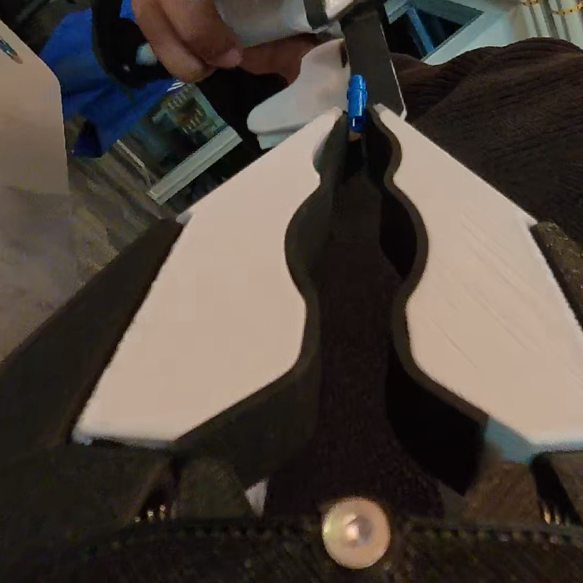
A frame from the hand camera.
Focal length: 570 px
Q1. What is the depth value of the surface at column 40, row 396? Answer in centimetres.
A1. 7.6

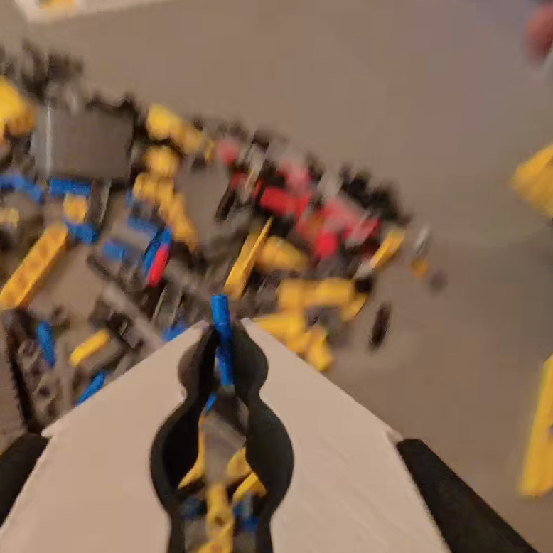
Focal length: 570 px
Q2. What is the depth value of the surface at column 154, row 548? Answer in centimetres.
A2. 6.9

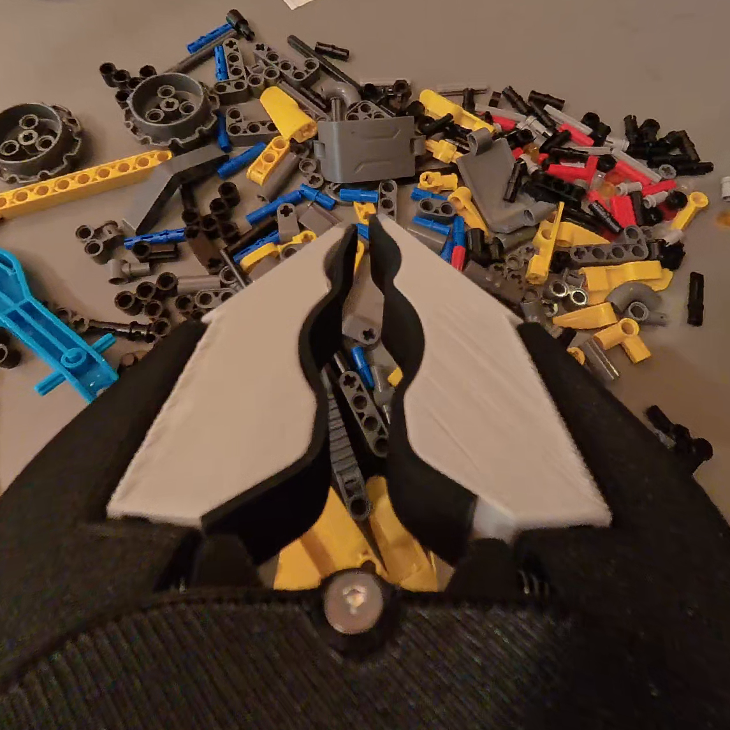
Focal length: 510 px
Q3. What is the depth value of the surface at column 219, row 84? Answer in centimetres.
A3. 20.8

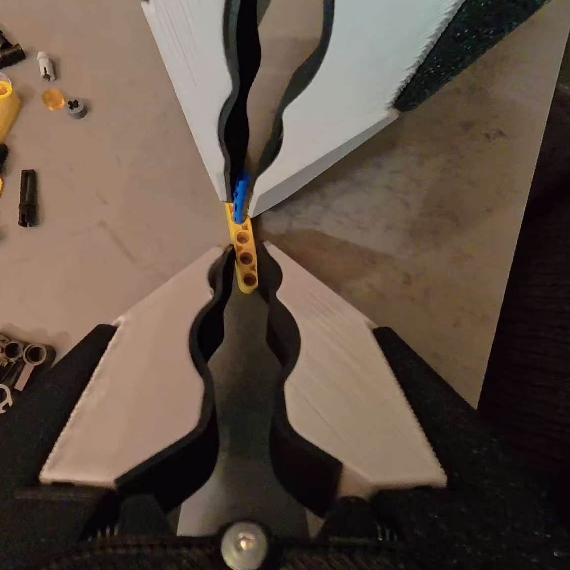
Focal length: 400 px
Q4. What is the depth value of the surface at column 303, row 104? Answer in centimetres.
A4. 9.7

